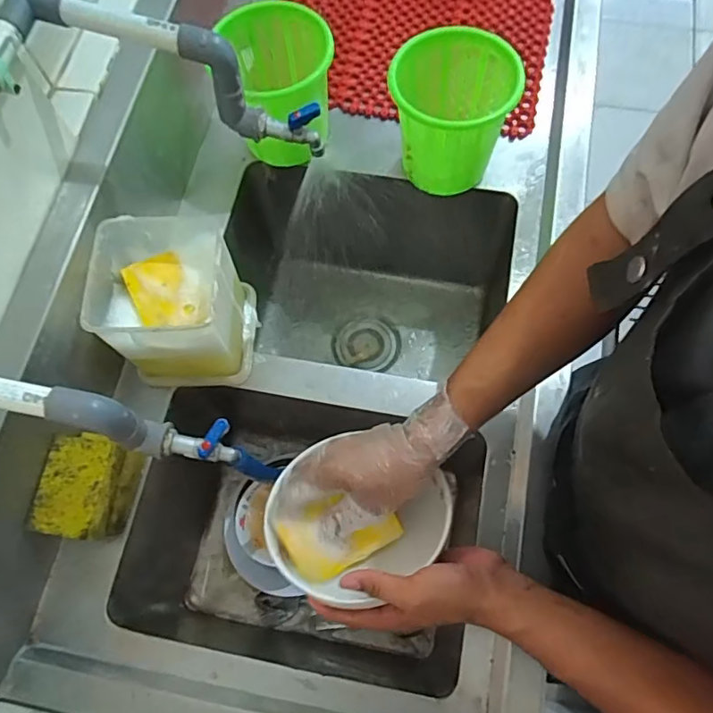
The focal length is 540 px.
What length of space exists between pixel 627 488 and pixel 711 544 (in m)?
0.062

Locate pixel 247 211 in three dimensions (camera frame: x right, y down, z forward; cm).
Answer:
(-17.1, -22.5, 87.6)

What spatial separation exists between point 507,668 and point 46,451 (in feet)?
1.811

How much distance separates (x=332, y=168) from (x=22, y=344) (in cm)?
46.9

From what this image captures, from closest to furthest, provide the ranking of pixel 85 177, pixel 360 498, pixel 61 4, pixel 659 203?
pixel 659 203 < pixel 360 498 < pixel 61 4 < pixel 85 177

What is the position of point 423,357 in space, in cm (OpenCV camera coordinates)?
(12.4, 0.6, 98.7)

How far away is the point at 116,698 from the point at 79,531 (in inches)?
7.22

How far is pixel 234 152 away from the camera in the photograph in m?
0.856

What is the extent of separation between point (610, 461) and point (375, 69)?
0.802 m

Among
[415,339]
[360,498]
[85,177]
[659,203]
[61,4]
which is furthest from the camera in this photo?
[415,339]

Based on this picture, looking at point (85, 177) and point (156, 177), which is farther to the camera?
point (156, 177)

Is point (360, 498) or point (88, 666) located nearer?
point (360, 498)

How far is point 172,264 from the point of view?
64.8 centimetres

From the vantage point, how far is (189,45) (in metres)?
0.521

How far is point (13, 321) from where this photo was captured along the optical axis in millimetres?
554

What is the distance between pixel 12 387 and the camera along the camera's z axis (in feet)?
1.296

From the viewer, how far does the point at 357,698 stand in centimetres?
54.6

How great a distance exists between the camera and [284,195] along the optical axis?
89.1 centimetres

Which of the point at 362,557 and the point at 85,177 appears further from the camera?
the point at 85,177

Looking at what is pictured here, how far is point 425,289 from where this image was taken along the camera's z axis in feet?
3.422

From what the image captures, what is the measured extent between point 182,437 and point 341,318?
0.593 m

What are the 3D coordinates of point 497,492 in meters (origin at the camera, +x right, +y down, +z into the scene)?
(0.167, 0.163, 0.623)

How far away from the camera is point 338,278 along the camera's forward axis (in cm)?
106.0
